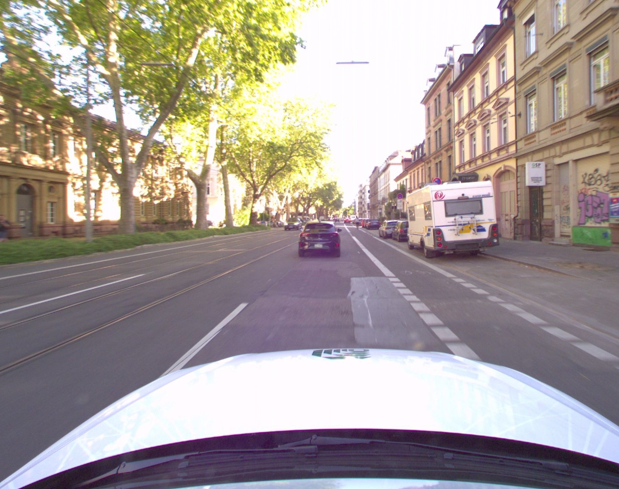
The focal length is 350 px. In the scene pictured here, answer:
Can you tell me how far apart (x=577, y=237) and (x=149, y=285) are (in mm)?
15599

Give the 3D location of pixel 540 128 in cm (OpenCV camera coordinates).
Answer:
(1111, -549, 1554)

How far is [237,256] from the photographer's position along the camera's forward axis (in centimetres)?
1462

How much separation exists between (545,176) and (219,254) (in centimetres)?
1515

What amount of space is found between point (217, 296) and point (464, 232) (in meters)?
8.84

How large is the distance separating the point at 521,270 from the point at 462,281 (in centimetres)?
237

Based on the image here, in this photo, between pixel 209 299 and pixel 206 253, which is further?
pixel 206 253

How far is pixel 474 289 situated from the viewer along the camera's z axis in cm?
750

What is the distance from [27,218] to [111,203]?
32.4 feet

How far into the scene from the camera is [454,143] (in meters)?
28.6

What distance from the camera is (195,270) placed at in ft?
35.8

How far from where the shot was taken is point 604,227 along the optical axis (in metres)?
12.1

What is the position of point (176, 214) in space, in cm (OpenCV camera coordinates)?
(-1779, -417, 4870)

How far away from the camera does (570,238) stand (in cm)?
1409

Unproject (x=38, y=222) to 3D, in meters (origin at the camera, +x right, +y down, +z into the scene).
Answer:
(-19.66, -1.69, 27.23)

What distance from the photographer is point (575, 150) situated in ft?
43.5

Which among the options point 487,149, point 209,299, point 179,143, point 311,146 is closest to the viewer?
point 209,299

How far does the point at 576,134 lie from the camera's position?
1281cm

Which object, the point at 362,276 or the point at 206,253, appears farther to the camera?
the point at 206,253

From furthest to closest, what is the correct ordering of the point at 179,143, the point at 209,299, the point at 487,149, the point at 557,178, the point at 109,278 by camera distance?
the point at 179,143
the point at 487,149
the point at 557,178
the point at 109,278
the point at 209,299

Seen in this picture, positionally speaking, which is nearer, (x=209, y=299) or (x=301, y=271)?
(x=209, y=299)

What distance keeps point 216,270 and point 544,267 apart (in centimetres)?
940

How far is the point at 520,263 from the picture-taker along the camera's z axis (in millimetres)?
10653
